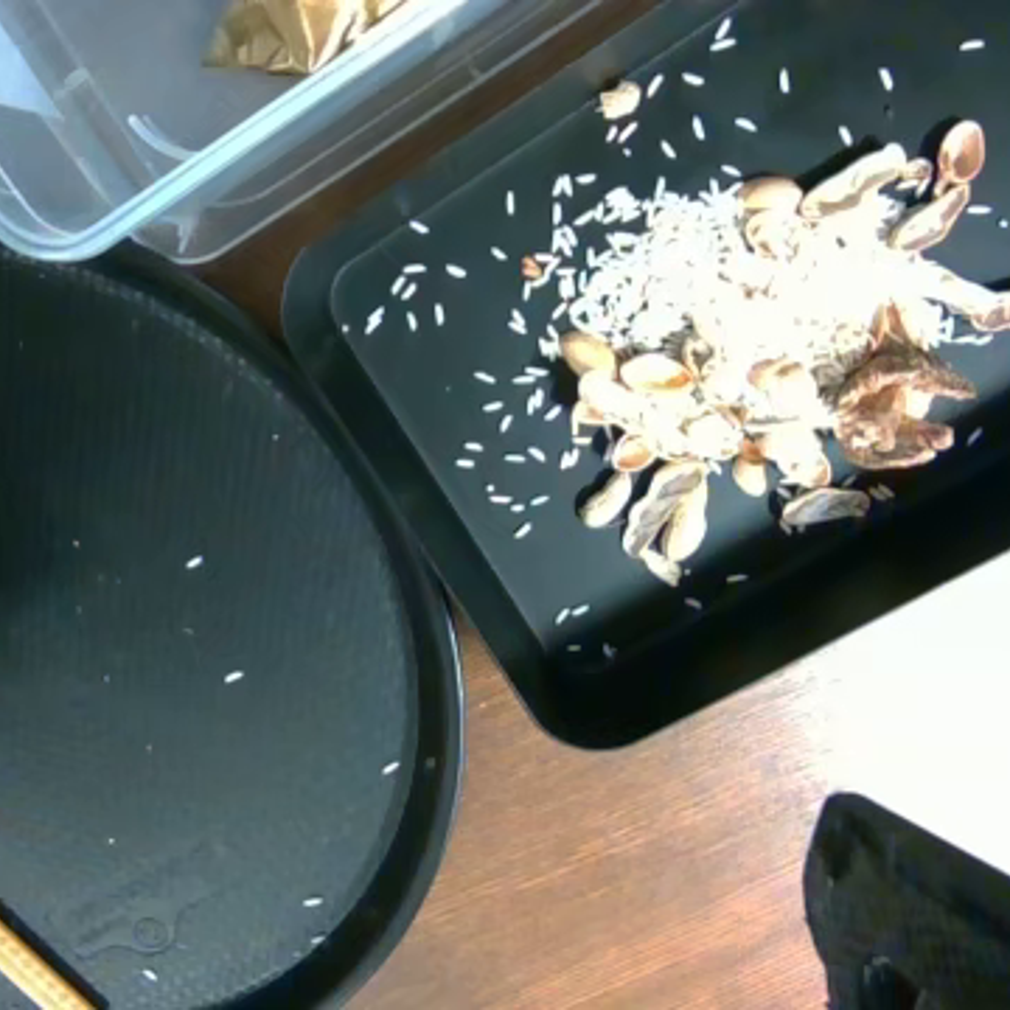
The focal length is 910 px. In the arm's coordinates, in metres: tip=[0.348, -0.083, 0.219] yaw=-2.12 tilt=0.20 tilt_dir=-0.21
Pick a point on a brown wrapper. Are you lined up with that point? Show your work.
Brown wrapper: at (281, 40)
Spot straight below the gripper: (418, 448)
Error right in the picture ≈ -0.040 m
Error up in the picture ≈ 0.122 m
Picture right, in the arm's axes = (cos(yaw), sin(yaw)) = (cos(-2.12), sin(-2.12)) = (-0.522, -0.853)
Picture up, in the arm's axes = (-sin(yaw), cos(yaw)) = (0.853, -0.522)
Move = error right · picture right + error up · picture up = -0.040 · (-0.522, -0.853) + 0.122 · (0.853, -0.522) = (0.125, -0.030) m
Goal = tip + move = (0.348, -0.083) + (0.125, -0.030) = (0.473, -0.113) m
Length of the move = √(0.125² + (-0.030)²) = 0.129 m
Lined up (within 0.02 m)? 0.129 ≥ 0.02, so no
